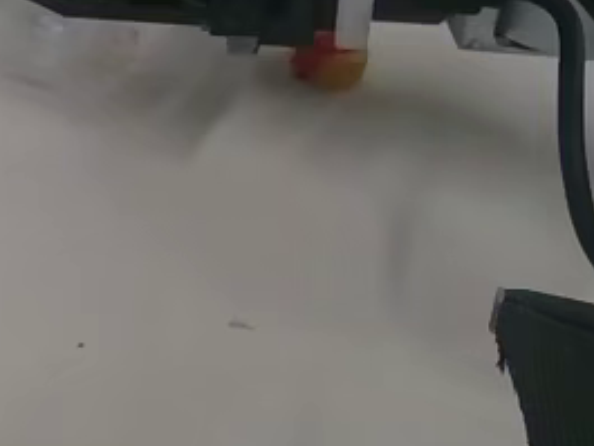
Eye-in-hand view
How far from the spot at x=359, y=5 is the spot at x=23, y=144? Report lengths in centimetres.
approx. 10.5 centimetres
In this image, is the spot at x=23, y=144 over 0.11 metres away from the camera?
yes
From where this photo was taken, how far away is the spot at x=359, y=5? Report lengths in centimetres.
approx. 25.6 centimetres
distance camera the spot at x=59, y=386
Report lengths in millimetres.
approx. 197 millimetres
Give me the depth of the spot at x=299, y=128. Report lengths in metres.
approx. 0.304 metres
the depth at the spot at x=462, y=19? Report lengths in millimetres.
approx. 275 millimetres
